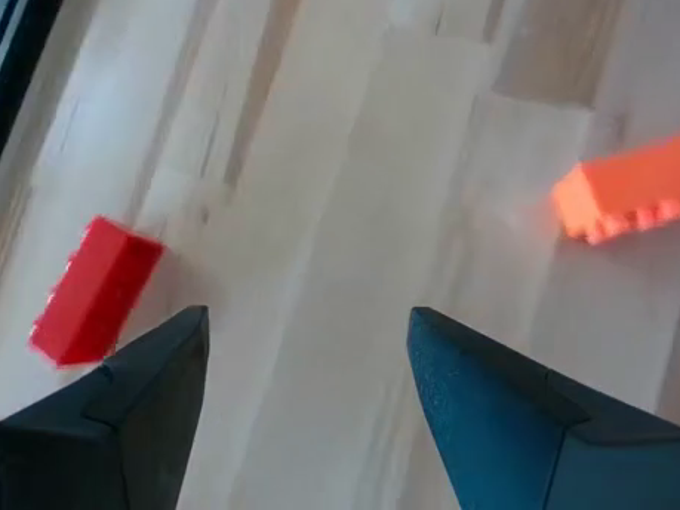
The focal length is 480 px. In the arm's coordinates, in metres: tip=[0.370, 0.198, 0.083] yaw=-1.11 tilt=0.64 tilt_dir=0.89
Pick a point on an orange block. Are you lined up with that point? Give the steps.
Orange block: at (670, 181)
Where the gripper would land if lowered straight down: (363, 342)
Error right in the picture: about 0.101 m
Error up in the picture: about 0.048 m
Picture right, in the arm's axes = (cos(yaw), sin(yaw)) = (cos(-1.11), sin(-1.11)) = (0.445, -0.896)
Picture up, in the arm's axes = (-sin(yaw), cos(yaw)) = (0.896, 0.445)
Move = error right * picture right + error up * picture up = 0.101 * (0.445, -0.896) + 0.048 * (0.896, 0.445) = (0.088, -0.069) m
Target = tip + move = (0.370, 0.198) + (0.088, -0.069) = (0.458, 0.129) m
Length of the move = sqrt(0.088^2 + (-0.069)^2) = 0.112 m
Lined up (within 0.02 m)? 0.112 >= 0.02, so no
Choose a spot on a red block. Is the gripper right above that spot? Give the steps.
Red block: at (110, 267)
Where the gripper would land if lowered straight down: (363, 342)
Error right in the picture: about -0.099 m
Error up in the picture: about 0.030 m
Picture right, in the arm's axes = (cos(yaw), sin(yaw)) = (cos(-1.11), sin(-1.11)) = (0.445, -0.896)
Picture up, in the arm's axes = (-sin(yaw), cos(yaw)) = (0.896, 0.445)
Move = error right * picture right + error up * picture up = -0.099 * (0.445, -0.896) + 0.030 * (0.896, 0.445) = (-0.017, 0.102) m
Target = tip + move = (0.370, 0.198) + (-0.017, 0.102) = (0.353, 0.300) m
Length of the move = sqrt((-0.017)^2 + 0.102^2) = 0.103 m
Lined up (within 0.02 m)? 0.103 >= 0.02, so no
